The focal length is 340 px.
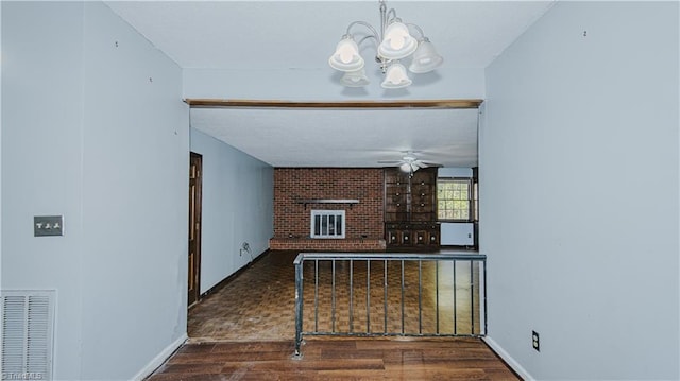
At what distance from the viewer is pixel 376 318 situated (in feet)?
11.5

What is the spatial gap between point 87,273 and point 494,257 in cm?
261

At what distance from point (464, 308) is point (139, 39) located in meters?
4.01

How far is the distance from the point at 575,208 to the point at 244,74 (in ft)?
7.99

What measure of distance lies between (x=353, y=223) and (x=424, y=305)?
489cm

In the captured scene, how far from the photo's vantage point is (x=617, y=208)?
1449 millimetres

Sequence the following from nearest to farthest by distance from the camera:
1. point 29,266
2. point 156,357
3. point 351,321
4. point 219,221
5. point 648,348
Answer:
point 648,348, point 29,266, point 156,357, point 351,321, point 219,221

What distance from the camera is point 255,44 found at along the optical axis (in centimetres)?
230

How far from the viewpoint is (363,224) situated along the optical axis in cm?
885

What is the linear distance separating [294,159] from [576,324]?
6.03m

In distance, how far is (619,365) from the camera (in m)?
1.45

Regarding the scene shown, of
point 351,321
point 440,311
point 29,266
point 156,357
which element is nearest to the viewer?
point 29,266

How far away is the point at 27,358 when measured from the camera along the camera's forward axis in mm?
1713

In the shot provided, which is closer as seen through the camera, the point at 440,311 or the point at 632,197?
the point at 632,197

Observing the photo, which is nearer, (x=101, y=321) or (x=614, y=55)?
(x=614, y=55)

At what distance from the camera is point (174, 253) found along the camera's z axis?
2637 mm

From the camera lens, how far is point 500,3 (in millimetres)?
1831

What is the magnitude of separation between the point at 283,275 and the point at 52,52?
4.48 meters

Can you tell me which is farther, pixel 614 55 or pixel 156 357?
pixel 156 357

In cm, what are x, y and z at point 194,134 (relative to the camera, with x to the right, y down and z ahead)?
(-174, -68, 408)

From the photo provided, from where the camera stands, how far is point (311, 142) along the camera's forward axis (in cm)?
505

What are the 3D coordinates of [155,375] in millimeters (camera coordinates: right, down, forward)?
(-1229, 1232, 2266)

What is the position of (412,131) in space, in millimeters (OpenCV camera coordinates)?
(908, -743, 4242)
